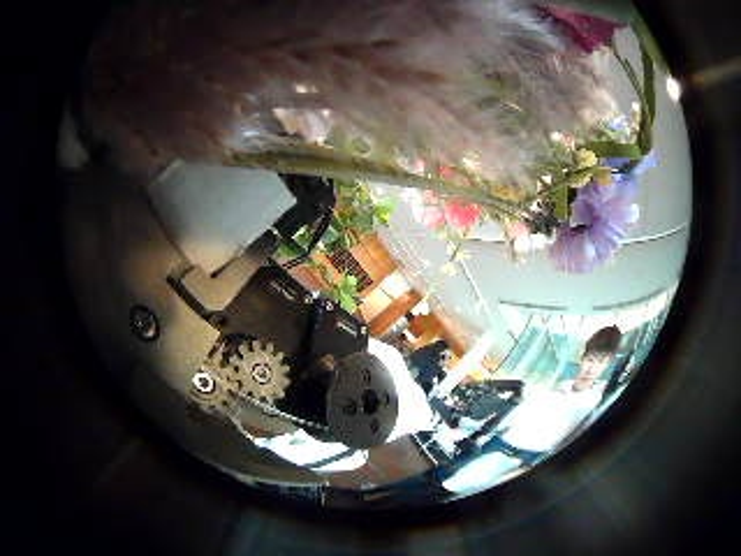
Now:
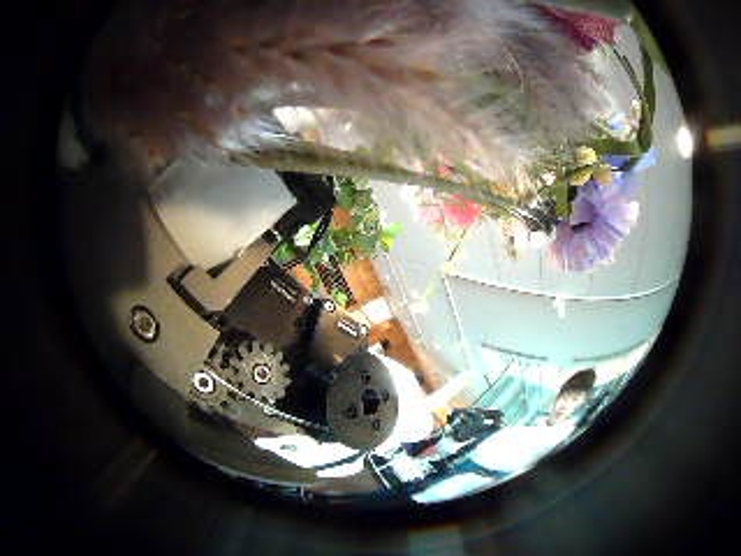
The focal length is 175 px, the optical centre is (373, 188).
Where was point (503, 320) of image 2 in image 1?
[517, 276]
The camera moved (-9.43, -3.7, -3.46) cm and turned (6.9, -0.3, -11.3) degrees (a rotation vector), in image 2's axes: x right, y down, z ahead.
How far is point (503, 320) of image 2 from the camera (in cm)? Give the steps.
Same point in image 1: (517, 276)
Lens distortion: too large to triangulate
Depth ≈ 173.8 cm
